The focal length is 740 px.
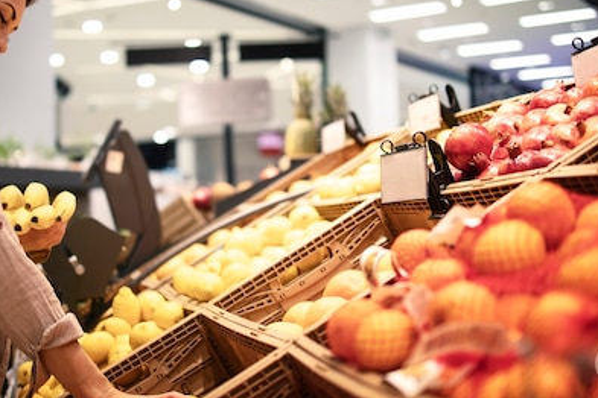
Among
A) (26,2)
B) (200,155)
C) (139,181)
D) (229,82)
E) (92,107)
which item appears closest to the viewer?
(26,2)

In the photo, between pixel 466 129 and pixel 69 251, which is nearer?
pixel 466 129

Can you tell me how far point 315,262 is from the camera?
212 cm

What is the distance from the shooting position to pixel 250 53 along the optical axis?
40.0 ft

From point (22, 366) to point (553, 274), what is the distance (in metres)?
2.04

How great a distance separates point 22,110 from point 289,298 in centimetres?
606

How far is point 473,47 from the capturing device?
14.9 m

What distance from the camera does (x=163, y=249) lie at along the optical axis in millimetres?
3542

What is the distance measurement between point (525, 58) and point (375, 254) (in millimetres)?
14813

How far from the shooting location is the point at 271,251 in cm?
250

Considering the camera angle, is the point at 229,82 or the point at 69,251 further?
the point at 229,82

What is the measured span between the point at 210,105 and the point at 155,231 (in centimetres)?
641

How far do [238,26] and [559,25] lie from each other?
535 cm

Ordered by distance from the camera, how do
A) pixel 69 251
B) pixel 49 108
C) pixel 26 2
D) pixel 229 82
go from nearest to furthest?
pixel 26 2, pixel 69 251, pixel 49 108, pixel 229 82

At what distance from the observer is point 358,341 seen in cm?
106

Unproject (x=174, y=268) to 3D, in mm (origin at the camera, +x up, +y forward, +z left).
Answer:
(-287, 3050, 519)

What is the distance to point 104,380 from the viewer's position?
4.51 ft

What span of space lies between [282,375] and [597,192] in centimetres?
63

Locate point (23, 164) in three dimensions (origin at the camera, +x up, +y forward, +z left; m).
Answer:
(0.28, 5.91, 2.27)

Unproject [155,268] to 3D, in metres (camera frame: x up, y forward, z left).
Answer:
(-0.30, 3.13, 0.61)

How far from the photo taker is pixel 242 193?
13.2 feet

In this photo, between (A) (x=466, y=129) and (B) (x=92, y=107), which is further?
(B) (x=92, y=107)

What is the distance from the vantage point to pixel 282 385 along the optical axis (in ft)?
4.38
